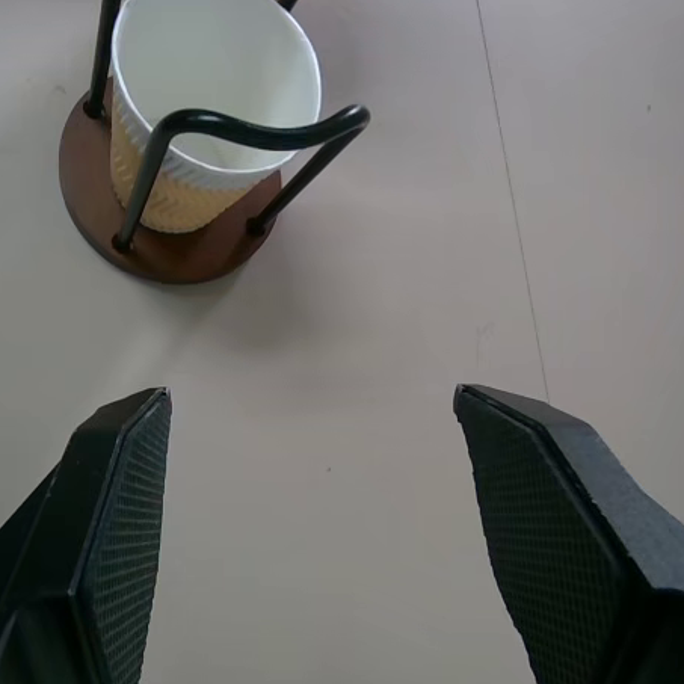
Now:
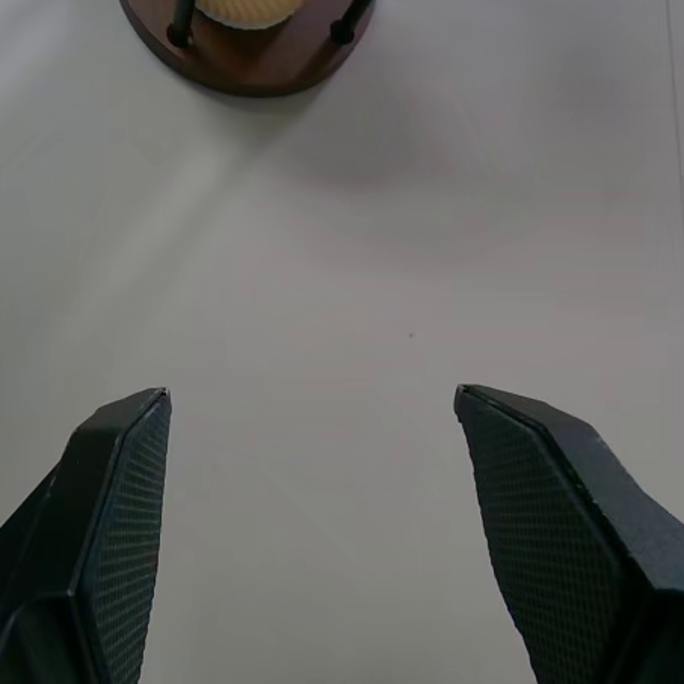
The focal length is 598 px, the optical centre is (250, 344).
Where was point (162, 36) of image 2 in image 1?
[107, 245]
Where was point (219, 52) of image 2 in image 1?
[156, 253]
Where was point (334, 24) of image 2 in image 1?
[249, 221]
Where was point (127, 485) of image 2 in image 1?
on the gripper
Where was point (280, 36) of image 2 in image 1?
[204, 237]
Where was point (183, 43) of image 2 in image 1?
[125, 248]
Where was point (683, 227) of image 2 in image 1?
[540, 350]
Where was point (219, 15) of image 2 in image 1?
[155, 224]
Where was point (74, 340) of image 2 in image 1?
hidden
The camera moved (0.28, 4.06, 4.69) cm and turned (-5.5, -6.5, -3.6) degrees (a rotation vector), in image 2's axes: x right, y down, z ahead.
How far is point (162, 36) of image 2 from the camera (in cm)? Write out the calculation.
In image 1: (107, 245)
Lens distortion: small
With the camera's turn undone = (107, 245) rotated by (5.5, 6.5, 3.6) degrees = (183, 181)
Shift in y = 181 − 36 = 145 px
Pixels from centre = 181 − 344 = -163 px
Depth = (focal length × move down − pixels from centre × move ahead) ÷ shift = (598 × 4.06 − (-163) × 4.69) ÷ 145 = (2427.88 − (-764.47)) ÷ 145 = 3192.35 ÷ 145 = 22.0 cm
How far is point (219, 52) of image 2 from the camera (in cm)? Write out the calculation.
In image 1: (156, 253)
Lens distortion: small
With the camera's turn undone = (156, 253) rotated by (5.5, 6.5, 3.6) degrees = (231, 191)
Shift in y = 191 − 52 = 139 px
Pixels from centre = 191 − 344 = -153 px
Depth = (focal length × move down − pixels from centre × move ahead) ÷ shift = (598 × 4.06 − (-153) × 4.69) ÷ 139 = (2427.88 − (-717.57)) ÷ 139 = 3145.45 ÷ 139 = 22.6 cm
